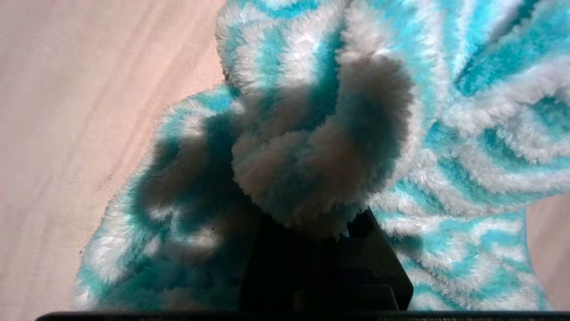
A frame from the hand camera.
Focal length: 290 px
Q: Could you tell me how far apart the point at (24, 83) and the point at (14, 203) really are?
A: 5.0 centimeters.
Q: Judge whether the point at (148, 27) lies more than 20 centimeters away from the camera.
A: No.
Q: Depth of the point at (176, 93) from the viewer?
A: 12.6 centimeters.
